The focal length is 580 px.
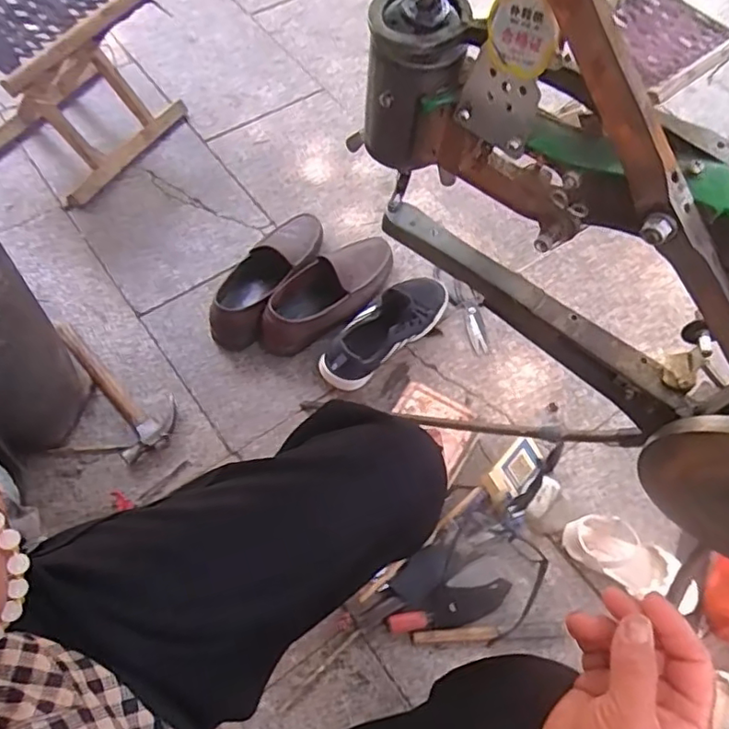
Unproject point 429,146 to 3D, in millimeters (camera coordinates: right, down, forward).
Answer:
(41, -139, 381)

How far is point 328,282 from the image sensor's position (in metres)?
0.960

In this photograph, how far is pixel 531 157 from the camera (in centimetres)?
34.4

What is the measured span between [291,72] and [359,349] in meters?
0.861

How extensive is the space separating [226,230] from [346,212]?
9.13 inches

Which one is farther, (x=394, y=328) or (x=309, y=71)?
(x=309, y=71)

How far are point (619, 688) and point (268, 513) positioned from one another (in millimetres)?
233

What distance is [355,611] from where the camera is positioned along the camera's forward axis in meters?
0.757

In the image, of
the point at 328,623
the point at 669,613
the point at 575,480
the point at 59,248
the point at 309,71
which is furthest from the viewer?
the point at 309,71

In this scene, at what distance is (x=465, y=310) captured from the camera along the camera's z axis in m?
1.013

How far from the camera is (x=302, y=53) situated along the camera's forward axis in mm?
1453

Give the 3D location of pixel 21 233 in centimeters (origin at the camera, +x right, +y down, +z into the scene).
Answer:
(-65.2, -24.8, 110.1)

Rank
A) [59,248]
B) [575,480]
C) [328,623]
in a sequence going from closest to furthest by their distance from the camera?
[328,623]
[575,480]
[59,248]

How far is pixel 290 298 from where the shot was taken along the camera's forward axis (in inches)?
37.60

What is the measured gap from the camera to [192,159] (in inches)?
48.65

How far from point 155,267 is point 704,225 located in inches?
37.47

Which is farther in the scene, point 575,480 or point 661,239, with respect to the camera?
point 575,480

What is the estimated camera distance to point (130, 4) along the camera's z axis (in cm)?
102.4

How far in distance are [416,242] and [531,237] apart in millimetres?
684

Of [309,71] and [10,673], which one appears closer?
[10,673]

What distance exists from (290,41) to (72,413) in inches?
43.08

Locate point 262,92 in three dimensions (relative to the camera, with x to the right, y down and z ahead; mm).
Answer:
(-237, -628, 1375)

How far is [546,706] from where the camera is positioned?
14.09 inches
